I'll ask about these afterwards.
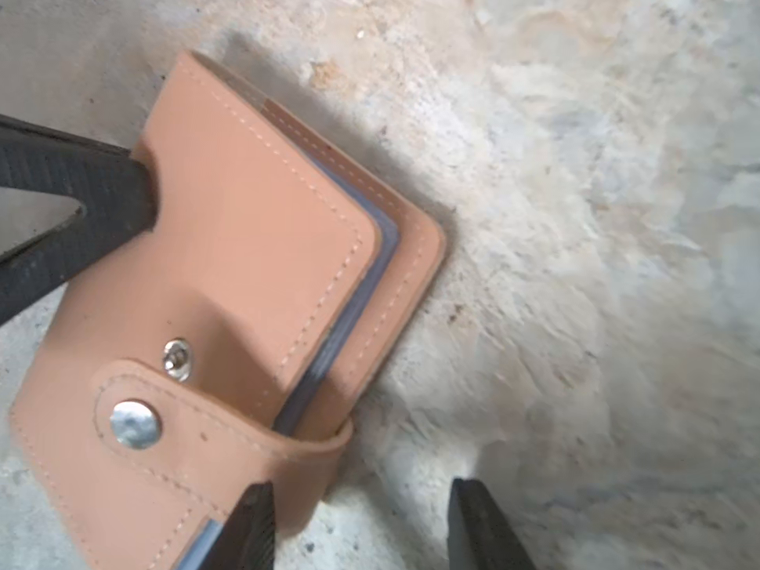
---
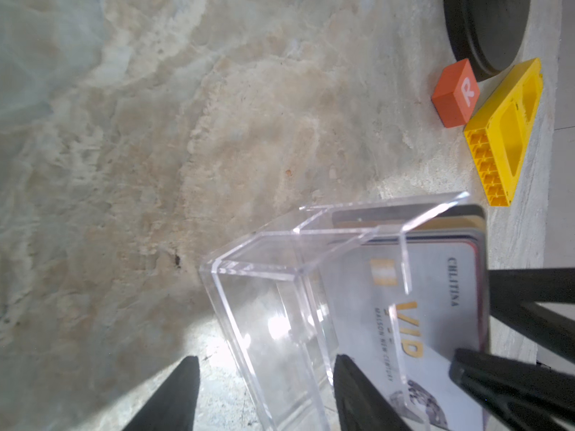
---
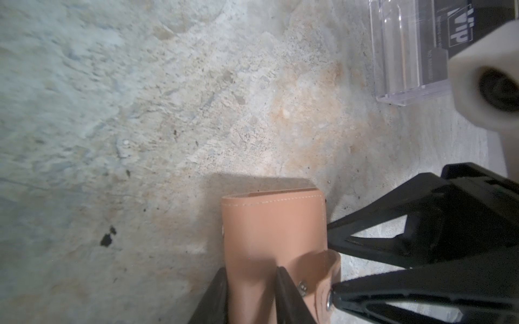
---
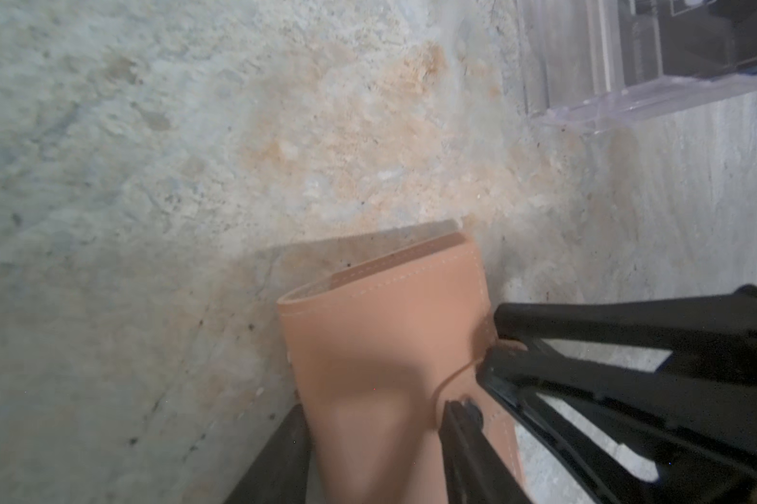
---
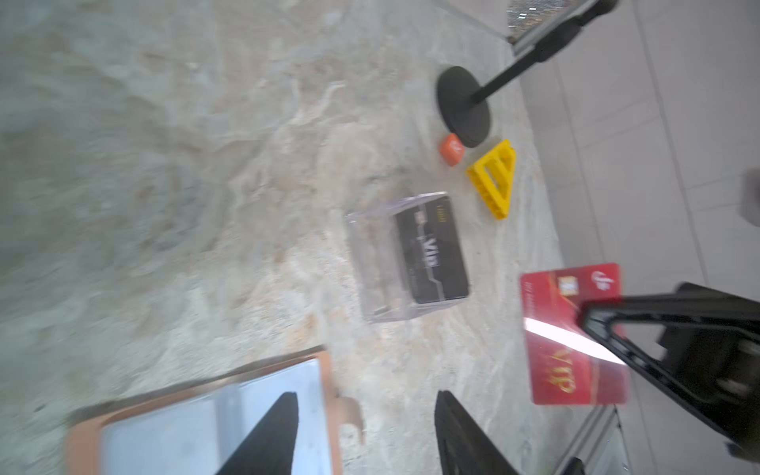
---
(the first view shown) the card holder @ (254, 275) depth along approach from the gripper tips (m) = 0.03
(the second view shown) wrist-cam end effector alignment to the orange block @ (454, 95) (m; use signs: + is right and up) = (+0.14, +0.09)
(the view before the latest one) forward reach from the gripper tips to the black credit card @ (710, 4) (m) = 0.10
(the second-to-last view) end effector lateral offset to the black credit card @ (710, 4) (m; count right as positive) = +0.14
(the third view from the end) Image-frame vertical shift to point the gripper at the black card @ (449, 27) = up
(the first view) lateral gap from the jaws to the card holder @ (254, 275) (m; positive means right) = -0.02
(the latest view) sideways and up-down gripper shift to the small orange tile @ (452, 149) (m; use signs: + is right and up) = (+0.12, +0.04)
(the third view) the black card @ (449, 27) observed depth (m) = 0.17
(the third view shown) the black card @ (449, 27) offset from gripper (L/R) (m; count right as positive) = +0.18
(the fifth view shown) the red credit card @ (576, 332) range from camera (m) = 0.18
